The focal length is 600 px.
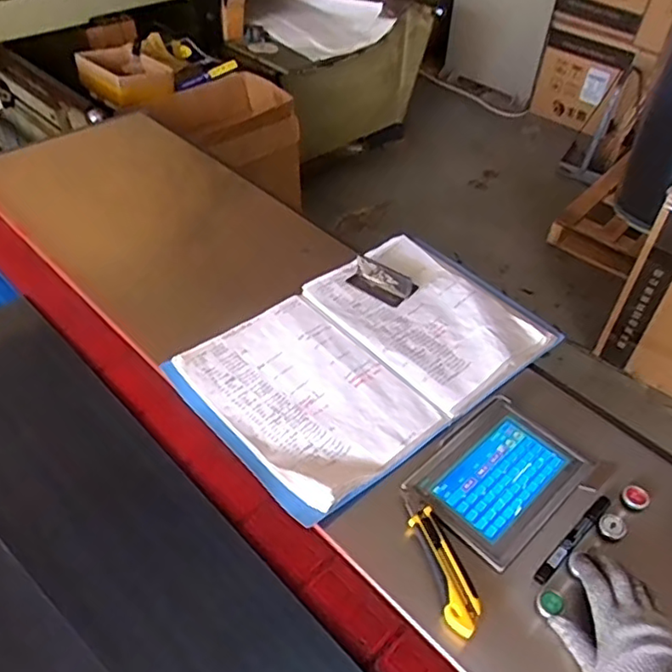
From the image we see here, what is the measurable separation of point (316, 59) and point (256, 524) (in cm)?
193.1

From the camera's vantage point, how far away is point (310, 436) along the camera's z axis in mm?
721

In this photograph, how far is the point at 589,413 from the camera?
77.8 centimetres

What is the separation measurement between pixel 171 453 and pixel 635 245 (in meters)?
2.17

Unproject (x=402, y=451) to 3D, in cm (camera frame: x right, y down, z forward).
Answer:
(7.9, 13.8, 71.0)

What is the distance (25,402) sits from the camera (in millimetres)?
770

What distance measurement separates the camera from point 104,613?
1.916 feet

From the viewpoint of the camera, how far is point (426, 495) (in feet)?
2.20

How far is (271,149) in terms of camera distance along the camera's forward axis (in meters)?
1.79

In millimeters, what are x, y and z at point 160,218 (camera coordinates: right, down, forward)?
(-280, -186, 991)

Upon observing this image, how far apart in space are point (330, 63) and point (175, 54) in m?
0.54

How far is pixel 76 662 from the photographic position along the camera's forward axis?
0.54 m

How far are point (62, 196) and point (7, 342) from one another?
0.973ft

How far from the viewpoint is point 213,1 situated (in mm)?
1968

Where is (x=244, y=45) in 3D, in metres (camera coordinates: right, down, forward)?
(-0.298, -0.951, 2.054)

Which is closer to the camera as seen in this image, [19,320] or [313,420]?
[313,420]

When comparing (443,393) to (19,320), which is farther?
(19,320)

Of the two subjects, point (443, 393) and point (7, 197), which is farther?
point (7, 197)

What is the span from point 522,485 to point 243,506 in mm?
321

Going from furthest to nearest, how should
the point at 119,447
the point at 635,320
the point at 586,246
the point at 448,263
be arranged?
1. the point at 586,246
2. the point at 635,320
3. the point at 448,263
4. the point at 119,447

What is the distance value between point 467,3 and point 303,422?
2.27m

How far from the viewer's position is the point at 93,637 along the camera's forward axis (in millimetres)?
567

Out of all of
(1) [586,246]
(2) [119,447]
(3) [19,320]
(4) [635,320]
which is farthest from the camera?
(1) [586,246]
